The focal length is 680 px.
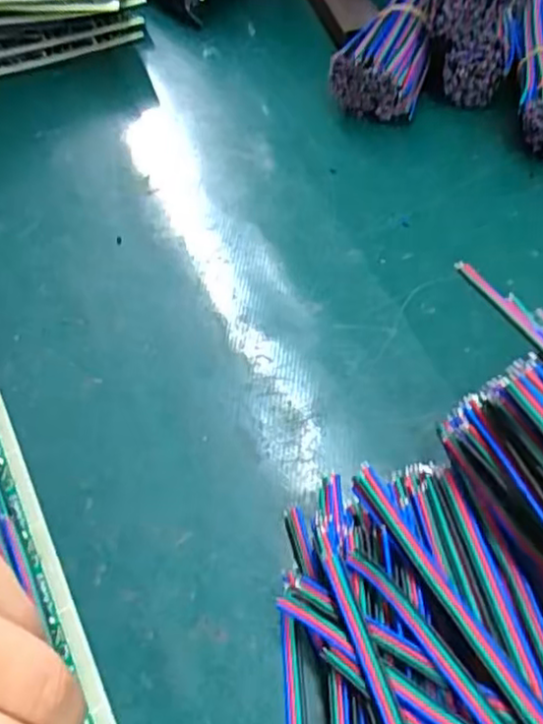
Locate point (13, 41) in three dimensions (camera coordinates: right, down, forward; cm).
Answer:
(-15.9, -19.7, 41.5)

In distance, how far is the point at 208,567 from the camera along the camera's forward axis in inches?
9.02

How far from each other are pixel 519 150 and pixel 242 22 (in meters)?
0.217

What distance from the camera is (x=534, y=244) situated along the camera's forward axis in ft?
1.016

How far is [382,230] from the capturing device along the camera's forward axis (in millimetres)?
320

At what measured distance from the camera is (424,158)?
0.357m

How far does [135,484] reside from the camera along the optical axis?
252mm

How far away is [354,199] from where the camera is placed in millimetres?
337

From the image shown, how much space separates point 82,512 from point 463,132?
28.3cm

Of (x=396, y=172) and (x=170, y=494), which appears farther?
(x=396, y=172)

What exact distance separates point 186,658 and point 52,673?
0.056 meters

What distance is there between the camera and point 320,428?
258mm

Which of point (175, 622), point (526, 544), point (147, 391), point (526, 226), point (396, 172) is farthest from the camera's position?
point (396, 172)

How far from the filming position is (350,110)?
1.241ft

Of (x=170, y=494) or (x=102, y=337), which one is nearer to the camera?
(x=170, y=494)

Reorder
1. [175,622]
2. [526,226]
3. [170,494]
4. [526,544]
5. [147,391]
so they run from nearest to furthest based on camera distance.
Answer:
[526,544] → [175,622] → [170,494] → [147,391] → [526,226]

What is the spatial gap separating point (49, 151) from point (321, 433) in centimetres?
23.0

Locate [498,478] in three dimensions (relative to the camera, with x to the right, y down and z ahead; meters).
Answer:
(0.063, 0.032, 0.186)

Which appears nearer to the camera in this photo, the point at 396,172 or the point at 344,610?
the point at 344,610

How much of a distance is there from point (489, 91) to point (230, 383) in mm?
234

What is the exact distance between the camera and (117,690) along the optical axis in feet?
0.682

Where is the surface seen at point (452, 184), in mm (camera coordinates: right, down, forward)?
(93, -91, 341)

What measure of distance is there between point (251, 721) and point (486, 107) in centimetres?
33.1
